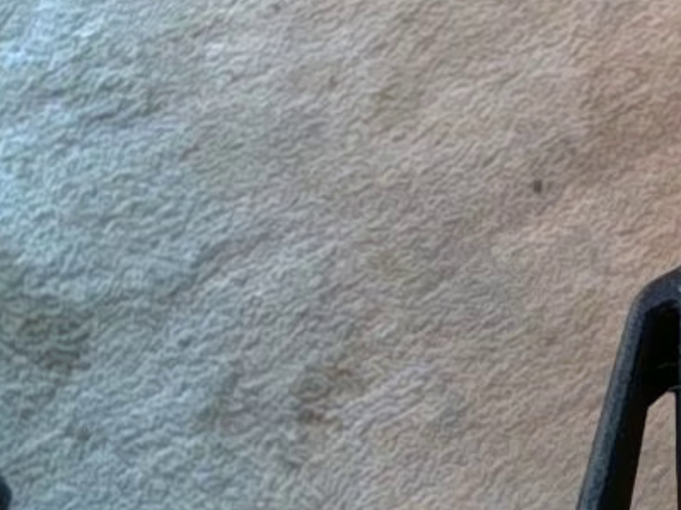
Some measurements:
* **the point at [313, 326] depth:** 29.7 in
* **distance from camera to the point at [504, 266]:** 29.3 in
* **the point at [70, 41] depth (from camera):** 33.8 in
